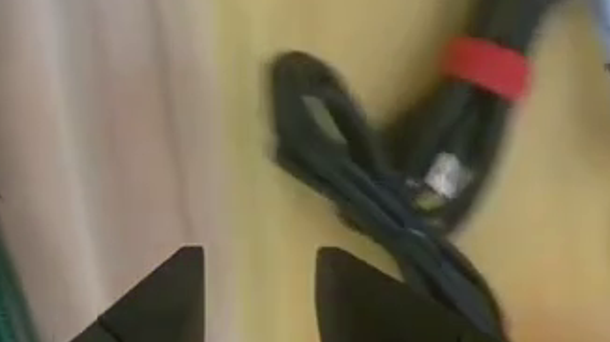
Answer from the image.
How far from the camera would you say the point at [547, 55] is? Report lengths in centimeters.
24.7 cm.
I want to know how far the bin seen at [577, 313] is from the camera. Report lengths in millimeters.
279 mm.
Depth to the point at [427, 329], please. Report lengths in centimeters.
7.7 cm.
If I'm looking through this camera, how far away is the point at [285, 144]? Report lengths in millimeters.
171 mm.
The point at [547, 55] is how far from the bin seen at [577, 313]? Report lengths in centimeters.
11.1 cm.
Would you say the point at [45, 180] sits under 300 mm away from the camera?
Yes.
